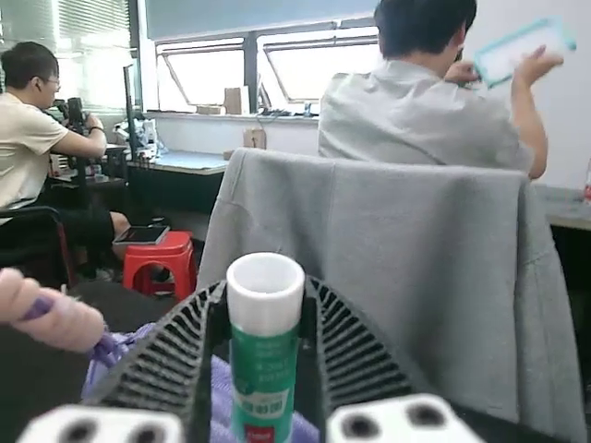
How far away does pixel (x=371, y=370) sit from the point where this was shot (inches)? About 3.6 inches.
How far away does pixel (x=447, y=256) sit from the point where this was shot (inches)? About 22.3 inches.
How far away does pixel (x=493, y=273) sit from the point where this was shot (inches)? About 21.7 inches.
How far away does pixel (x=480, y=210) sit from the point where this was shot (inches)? About 22.2 inches.
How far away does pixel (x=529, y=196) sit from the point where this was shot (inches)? About 22.7 inches.
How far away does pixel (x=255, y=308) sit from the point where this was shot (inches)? About 4.5 inches.
